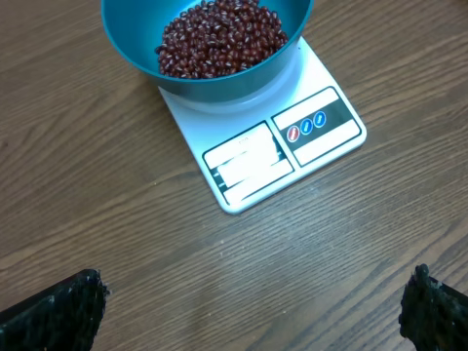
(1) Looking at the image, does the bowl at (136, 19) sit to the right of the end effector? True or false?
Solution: false
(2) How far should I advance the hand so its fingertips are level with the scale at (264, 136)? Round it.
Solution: approx. 21 centimeters
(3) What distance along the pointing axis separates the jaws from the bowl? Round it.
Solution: approx. 24 centimeters
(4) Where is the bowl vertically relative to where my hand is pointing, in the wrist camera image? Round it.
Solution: 7 centimeters up
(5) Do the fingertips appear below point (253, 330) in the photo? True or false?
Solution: false
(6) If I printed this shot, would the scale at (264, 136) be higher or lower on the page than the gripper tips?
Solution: higher
